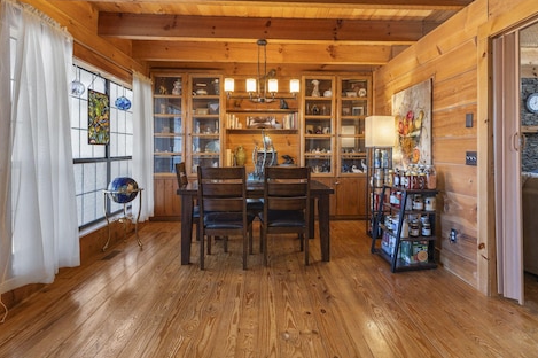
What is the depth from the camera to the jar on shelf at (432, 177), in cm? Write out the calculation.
Edges: (431, 165), (431, 189)
True size parallel to the image plane ≈ 23.2 cm
Size in pixels = 189 − 165 = 24 px
Focal length ≈ 300 px
Distance from the camera = focal length × true size ÷ size in pixels = 300 × 23.2 ÷ 24 = 290.0 cm
